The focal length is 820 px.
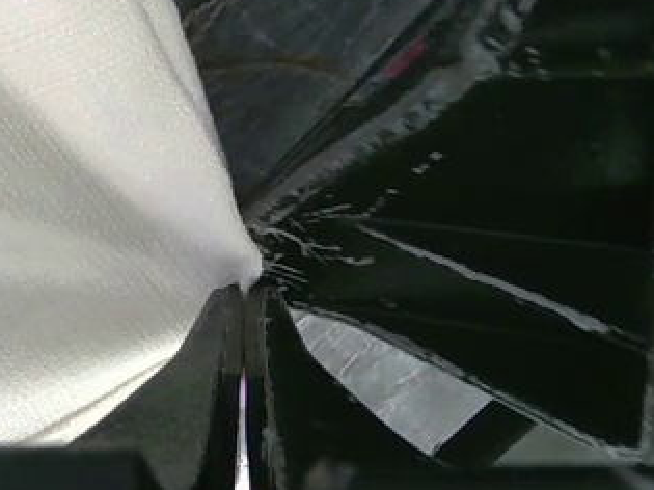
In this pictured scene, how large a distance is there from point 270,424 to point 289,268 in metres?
0.053

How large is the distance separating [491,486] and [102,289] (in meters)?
0.120

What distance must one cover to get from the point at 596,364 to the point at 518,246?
0.85 inches

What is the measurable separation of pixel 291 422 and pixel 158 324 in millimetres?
71

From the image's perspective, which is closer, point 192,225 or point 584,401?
point 584,401

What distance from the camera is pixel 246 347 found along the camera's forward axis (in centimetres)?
11.6

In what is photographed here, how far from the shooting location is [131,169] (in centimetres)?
13.6

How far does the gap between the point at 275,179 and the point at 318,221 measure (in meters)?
0.020

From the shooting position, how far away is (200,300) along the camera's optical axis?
0.500 feet

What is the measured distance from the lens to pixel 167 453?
0.077 meters

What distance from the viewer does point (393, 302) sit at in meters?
0.132

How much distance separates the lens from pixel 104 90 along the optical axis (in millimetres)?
128

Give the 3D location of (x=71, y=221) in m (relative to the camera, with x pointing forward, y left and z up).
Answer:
(0.138, 0.044, 0.004)

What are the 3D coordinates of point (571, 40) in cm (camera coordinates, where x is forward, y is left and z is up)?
(8.1, -2.4, 2.0)

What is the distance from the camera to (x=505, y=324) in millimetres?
124

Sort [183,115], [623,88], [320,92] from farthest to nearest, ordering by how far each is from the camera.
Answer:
[320,92], [183,115], [623,88]

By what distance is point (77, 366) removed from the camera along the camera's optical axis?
148mm

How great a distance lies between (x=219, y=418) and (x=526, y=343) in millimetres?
54

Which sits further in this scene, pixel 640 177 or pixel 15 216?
pixel 15 216

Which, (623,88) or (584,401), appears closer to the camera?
(623,88)

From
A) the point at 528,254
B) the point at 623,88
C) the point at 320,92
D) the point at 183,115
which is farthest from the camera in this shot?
the point at 320,92

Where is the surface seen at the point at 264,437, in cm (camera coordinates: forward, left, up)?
(8.4, 0.6, -1.9)

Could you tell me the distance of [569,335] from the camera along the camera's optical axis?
0.118 meters
